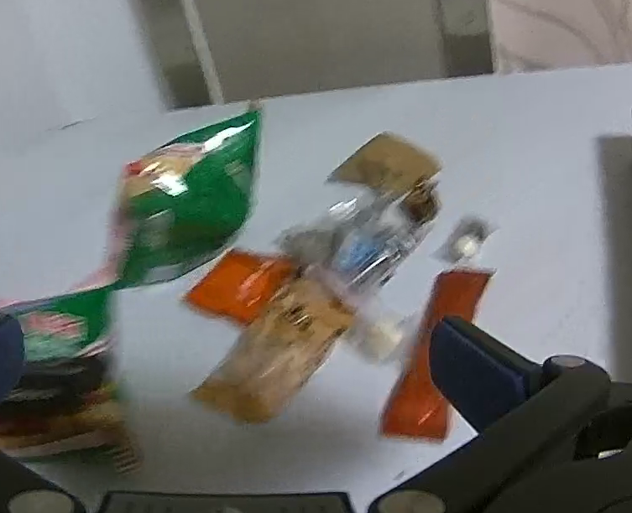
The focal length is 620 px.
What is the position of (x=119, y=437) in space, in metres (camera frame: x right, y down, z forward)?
(-0.093, 0.091, 0.291)

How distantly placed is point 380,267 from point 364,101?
27.2 cm

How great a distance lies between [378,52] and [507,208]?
0.316 meters

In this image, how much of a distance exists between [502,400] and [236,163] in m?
0.297

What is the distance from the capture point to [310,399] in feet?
0.992

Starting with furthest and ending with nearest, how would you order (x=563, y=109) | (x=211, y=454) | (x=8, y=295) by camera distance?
(x=563, y=109) → (x=8, y=295) → (x=211, y=454)

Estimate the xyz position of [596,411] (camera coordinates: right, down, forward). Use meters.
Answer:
(0.041, 0.023, 0.084)

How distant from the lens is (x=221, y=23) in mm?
657

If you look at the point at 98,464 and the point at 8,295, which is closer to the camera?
the point at 98,464

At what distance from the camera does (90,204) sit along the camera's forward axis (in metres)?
0.516

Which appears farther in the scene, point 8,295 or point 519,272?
point 8,295

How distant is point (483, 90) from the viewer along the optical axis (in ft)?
1.791

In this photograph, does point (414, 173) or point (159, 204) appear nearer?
point (159, 204)

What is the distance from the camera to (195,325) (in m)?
0.363

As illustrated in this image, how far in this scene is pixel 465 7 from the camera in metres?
0.591

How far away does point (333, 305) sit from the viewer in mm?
314

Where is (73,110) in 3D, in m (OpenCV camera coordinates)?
(-0.334, -0.200, 0.810)

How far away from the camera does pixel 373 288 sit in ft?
1.150

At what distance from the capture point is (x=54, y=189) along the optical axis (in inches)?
21.99

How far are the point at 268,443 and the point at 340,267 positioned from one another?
0.111m

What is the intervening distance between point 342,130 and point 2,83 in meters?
0.454

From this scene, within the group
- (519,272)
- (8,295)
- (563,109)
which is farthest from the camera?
(563,109)

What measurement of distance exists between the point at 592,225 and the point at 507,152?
0.109m
